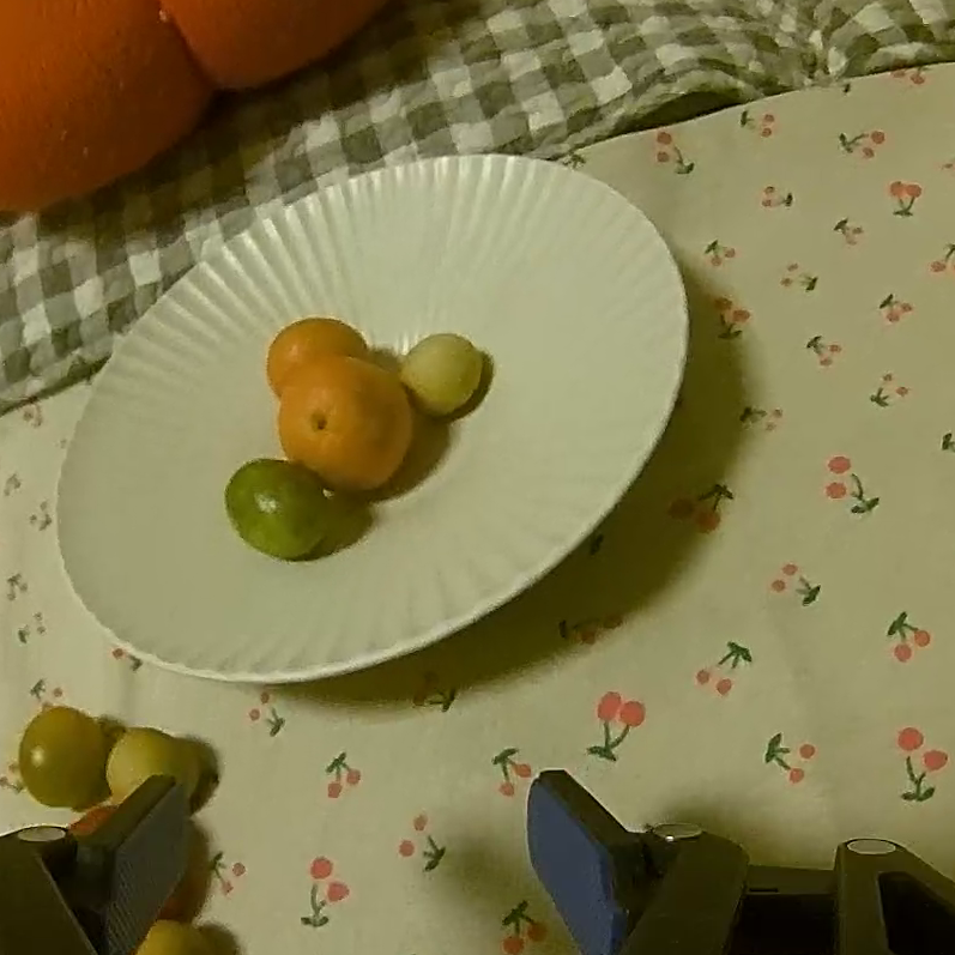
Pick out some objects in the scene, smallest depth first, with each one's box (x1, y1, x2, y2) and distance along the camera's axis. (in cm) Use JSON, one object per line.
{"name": "yellow-green fruit", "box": [105, 727, 200, 800], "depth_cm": 25.0}
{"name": "green lime", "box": [224, 459, 333, 560], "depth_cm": 25.7}
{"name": "orange fruit", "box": [278, 355, 413, 491], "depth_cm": 26.0}
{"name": "white plate", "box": [59, 156, 688, 683], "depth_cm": 26.2}
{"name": "yellow-green fruit", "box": [18, 706, 107, 811], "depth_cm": 26.3}
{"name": "yellow-green fruit", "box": [398, 333, 484, 418], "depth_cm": 27.6}
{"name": "orange fruit", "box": [266, 318, 369, 394], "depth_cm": 28.9}

